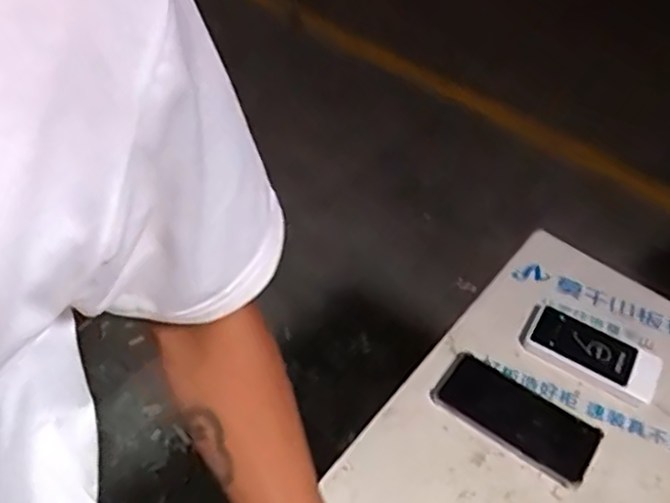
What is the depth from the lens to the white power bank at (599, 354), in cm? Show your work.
Edges: (525, 324), (656, 386)
Real span parallel to the image plane ≈ 16.4 cm
Apparent span = √((656 − 525)² + (386 − 324)²) = 145 px
Focal length ≈ 670 px
Distance from the camera = focal length × real span ÷ apparent span = 670 × 16.4 ÷ 145 = 75.8 cm
